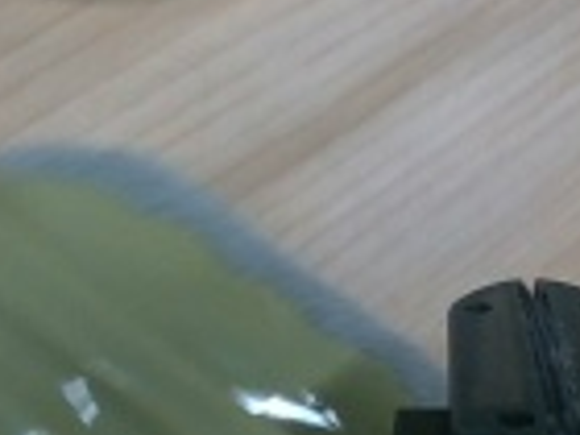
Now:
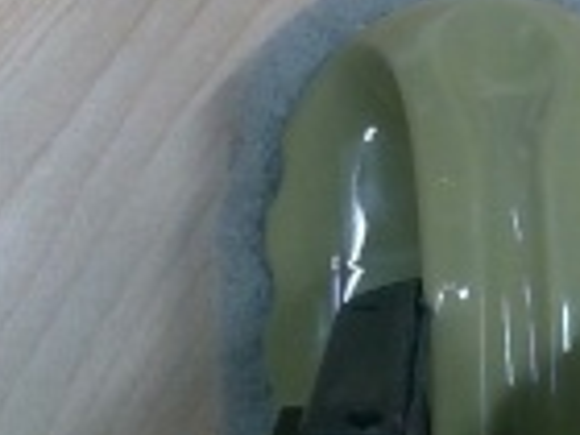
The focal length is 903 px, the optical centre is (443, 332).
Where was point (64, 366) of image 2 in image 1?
out of view
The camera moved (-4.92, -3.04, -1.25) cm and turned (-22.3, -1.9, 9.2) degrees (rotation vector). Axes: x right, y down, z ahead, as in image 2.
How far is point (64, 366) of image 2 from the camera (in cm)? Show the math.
Match in image 1: out of view, so can't triangulate
Depth by eye ~ 15.3 cm
